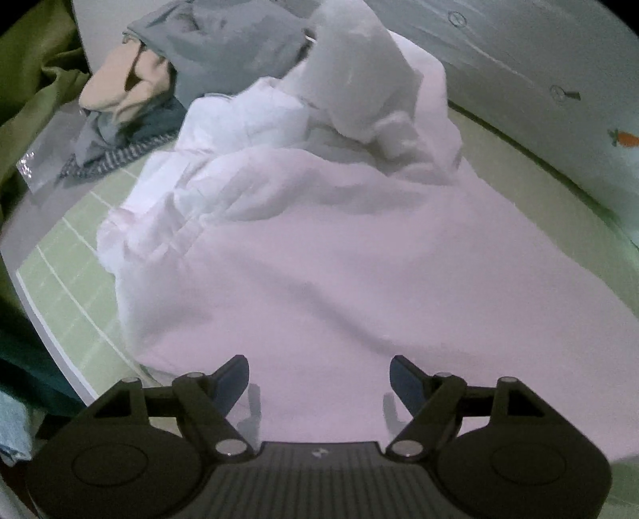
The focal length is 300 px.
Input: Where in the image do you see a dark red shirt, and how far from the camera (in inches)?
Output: No dark red shirt in view, so I can't say.
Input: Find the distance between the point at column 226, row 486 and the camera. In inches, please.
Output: 1.8 inches.
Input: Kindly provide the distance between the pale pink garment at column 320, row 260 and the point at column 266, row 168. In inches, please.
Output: Straight line: 4.2 inches.
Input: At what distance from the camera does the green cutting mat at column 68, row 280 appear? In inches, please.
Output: Its depth is about 8.3 inches.
